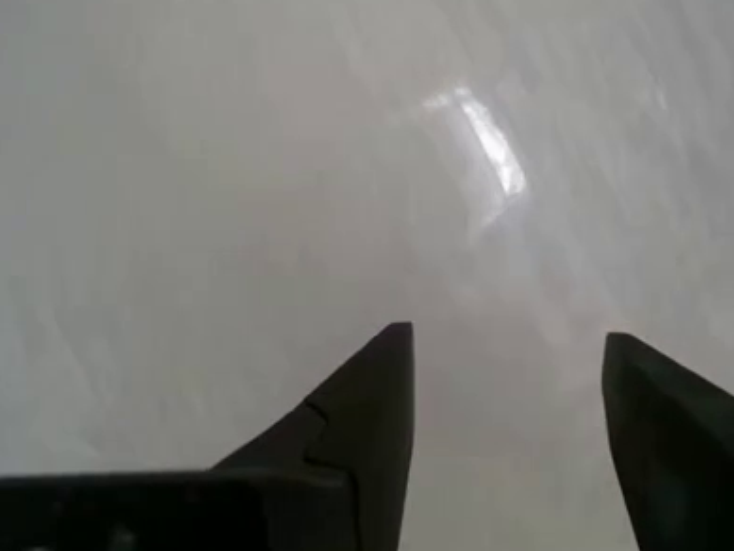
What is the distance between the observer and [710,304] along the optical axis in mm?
206

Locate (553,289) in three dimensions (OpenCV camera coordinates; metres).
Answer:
(0.066, 0.005, 0.209)

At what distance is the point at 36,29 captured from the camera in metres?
0.217

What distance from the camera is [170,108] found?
215 mm

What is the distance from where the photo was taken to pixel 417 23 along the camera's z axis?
0.701ft

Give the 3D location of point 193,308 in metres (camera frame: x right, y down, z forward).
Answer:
(-0.056, 0.011, 0.212)

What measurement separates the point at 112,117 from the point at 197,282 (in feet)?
0.204

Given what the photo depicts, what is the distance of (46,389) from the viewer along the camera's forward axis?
213mm

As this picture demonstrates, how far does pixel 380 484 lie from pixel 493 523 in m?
0.148

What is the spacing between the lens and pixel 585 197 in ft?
0.686

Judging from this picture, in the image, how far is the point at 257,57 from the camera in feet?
0.704

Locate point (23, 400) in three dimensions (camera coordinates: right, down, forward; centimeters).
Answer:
(-10.9, 4.0, 21.3)

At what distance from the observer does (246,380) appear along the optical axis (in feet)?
0.691

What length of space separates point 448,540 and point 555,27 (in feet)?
0.610

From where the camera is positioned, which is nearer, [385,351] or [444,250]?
[385,351]

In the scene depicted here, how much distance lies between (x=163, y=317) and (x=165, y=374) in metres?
0.019

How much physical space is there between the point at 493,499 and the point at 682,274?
0.105m

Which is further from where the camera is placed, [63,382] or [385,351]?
[63,382]

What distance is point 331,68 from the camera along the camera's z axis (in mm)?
214

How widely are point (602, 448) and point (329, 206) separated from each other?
5.04 inches
